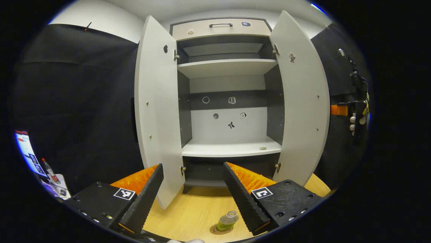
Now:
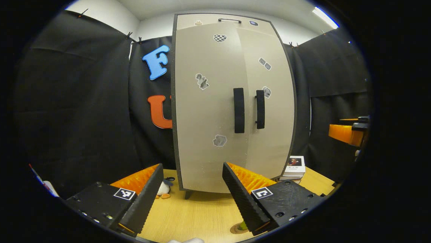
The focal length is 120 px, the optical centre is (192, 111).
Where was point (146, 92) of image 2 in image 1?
hidden
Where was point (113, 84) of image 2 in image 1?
[127, 88]
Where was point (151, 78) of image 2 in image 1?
hidden
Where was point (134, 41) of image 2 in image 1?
hidden
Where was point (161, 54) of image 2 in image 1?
hidden
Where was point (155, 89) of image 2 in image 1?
hidden
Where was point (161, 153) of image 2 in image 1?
hidden
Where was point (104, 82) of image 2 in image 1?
[120, 87]
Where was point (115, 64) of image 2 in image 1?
[128, 72]
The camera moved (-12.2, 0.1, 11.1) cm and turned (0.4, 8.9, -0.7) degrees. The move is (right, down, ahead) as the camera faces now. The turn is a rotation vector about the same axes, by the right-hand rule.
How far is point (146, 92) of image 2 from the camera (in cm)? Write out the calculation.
Match in image 1: hidden, so can't triangulate
Estimated depth ≈ 92.1 cm
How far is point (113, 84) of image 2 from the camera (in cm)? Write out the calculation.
Match in image 1: (127, 88)
Lens distortion: too large to triangulate
Estimated depth ≈ 73.1 cm
